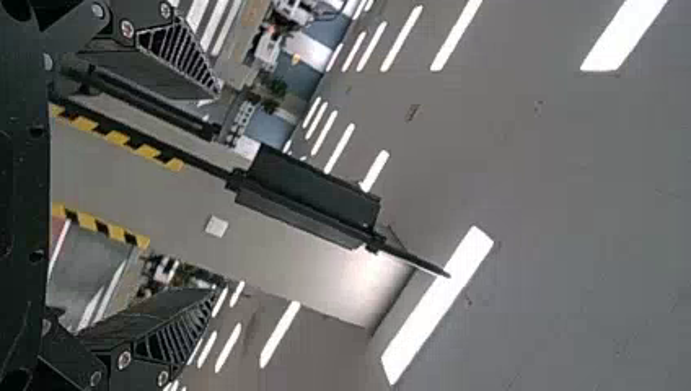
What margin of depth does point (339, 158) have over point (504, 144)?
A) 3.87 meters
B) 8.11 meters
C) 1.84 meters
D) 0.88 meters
A)
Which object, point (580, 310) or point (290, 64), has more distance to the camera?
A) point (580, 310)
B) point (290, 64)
B)
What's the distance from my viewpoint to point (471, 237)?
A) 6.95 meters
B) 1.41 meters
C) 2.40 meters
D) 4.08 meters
C)
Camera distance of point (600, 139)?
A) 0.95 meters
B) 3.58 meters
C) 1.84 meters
C)
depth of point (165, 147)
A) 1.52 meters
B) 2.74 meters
A)
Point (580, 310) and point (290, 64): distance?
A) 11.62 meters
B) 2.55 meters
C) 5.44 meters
A)
